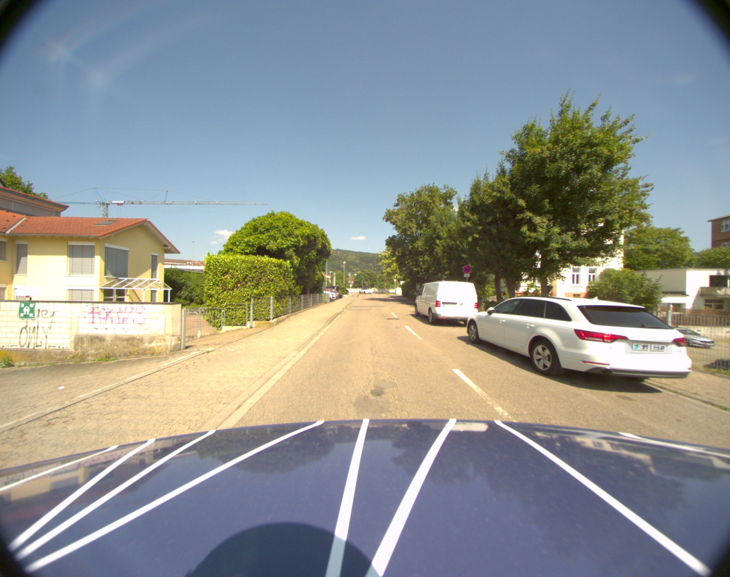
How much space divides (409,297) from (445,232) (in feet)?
58.8

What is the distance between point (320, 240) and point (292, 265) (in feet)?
21.3

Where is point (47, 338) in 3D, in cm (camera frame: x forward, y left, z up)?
(597, 743, -109)

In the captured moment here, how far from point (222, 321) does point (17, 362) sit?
4.92 metres

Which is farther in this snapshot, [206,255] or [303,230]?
[303,230]

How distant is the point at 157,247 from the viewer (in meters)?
23.6

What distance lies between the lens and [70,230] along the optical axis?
1877 centimetres

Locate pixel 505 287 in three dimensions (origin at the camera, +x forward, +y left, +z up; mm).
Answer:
(13309, -7229, 196)

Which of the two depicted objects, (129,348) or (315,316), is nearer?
(129,348)

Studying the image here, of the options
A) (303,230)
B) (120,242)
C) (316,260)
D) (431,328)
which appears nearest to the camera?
(431,328)

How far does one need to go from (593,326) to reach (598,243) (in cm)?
783

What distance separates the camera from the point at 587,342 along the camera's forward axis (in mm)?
4002

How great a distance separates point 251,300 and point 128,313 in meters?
4.37

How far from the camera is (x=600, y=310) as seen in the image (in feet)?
103

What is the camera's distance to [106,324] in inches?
234

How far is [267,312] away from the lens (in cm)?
1023

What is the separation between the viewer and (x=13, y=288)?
18.4 metres

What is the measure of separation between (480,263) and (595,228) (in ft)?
16.5

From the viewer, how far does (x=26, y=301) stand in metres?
18.6

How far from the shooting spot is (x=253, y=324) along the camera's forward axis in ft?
33.9

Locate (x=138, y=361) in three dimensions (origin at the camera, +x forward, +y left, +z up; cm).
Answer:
(593, 527, -160)

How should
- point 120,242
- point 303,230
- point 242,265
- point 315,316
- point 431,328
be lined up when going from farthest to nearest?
1. point 120,242
2. point 315,316
3. point 303,230
4. point 431,328
5. point 242,265

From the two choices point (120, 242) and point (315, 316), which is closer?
point (315, 316)
